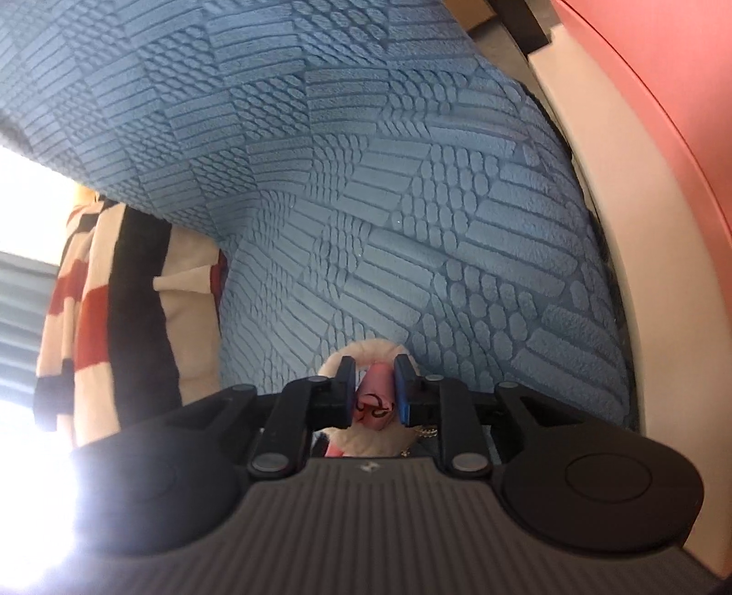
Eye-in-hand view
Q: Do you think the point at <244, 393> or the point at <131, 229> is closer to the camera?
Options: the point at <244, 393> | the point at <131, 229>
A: the point at <244, 393>
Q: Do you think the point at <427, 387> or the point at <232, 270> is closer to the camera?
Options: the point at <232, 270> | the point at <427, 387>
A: the point at <427, 387>
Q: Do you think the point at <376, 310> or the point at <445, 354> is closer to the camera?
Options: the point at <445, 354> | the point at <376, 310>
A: the point at <445, 354>
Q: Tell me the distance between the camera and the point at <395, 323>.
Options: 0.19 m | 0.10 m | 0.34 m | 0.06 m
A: 0.19 m
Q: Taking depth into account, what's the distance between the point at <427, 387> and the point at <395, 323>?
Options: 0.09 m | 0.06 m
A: 0.09 m
